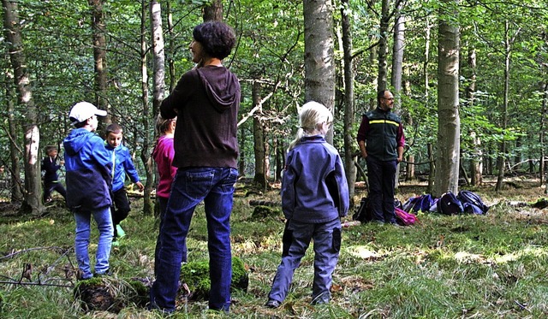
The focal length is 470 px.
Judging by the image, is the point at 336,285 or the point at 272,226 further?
the point at 272,226

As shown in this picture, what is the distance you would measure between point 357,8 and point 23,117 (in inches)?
285

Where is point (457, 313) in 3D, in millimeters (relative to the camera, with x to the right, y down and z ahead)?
(1258, 1055, 3193)

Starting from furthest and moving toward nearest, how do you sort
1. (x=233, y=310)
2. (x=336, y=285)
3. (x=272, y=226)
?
(x=272, y=226) > (x=336, y=285) > (x=233, y=310)

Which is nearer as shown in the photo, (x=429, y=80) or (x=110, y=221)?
(x=110, y=221)

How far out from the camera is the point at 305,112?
147 inches

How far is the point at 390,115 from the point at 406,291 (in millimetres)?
4658

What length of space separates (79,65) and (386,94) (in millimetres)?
7295

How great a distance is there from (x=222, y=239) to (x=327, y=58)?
134 inches

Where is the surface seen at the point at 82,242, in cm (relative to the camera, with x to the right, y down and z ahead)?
(-176, 76, 429)

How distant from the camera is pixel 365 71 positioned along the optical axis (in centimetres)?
1703

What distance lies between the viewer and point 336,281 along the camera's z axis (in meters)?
4.29

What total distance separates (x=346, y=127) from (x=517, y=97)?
511 inches

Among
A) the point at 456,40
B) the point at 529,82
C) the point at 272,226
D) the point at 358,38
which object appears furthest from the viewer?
the point at 529,82

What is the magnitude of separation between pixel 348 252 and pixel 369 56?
44.1 feet

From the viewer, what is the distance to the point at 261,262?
5.13 metres

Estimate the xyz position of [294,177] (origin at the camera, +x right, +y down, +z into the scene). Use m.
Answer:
(0.16, 0.14, 3.66)

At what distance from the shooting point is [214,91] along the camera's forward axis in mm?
3119

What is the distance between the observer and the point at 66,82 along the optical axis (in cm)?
1032

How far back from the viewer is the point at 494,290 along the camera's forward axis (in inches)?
148

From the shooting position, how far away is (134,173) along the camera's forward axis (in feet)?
19.8

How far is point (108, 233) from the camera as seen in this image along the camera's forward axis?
4.36 meters

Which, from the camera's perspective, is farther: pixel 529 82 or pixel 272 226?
pixel 529 82
